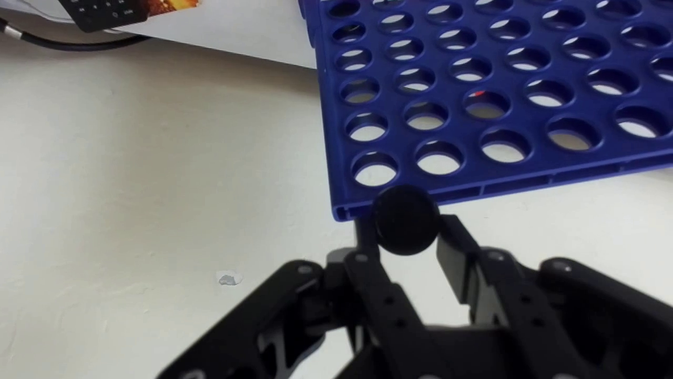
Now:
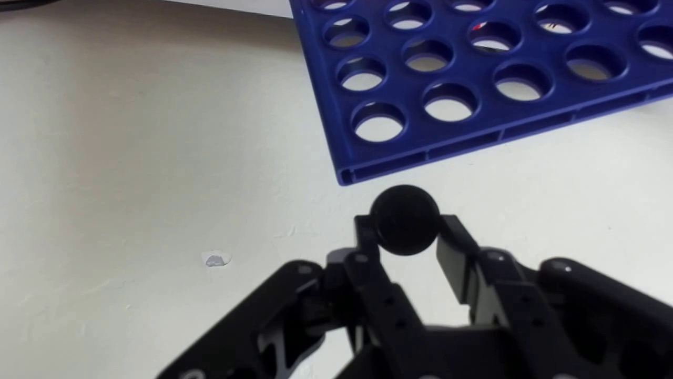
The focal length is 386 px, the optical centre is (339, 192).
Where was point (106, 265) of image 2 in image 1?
[133, 272]
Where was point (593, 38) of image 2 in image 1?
[575, 113]
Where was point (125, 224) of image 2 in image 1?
[154, 238]
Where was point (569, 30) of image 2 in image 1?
[557, 104]
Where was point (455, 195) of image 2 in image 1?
hidden
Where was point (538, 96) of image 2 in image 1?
[520, 159]
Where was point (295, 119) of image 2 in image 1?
[317, 160]
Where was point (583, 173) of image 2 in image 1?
[603, 239]
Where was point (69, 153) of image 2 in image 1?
[118, 171]
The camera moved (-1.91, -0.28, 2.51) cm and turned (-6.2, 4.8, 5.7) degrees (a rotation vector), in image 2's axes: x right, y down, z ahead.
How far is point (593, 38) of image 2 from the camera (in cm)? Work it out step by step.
Match in image 1: (575, 113)
Lens distortion: small
With the camera's turn undone = (575, 113) rotated by (6.2, -4.8, -5.7) degrees = (528, 52)
Shift in x = 528 − 593 = -65 px
Pixels from centre = 528 − 339 = 189 px
Depth = (focal length × move right − pixels from centre × move ahead) ÷ shift = (386 × (-1.91) − 189 × 2.51) ÷ (-65) = (-737.26 − 474.39) ÷ (-65) = -1211.65 ÷ (-65) = 18.6 cm
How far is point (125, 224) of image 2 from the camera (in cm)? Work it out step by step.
Match in image 1: (154, 238)
Lens distortion: small
With the camera's turn undone = (154, 238) rotated by (6.2, -4.8, -5.7) degrees = (118, 218)
Shift in x = 118 − 125 = -7 px, too small to triangulate
Depth by eye ≈ 26.8 cm
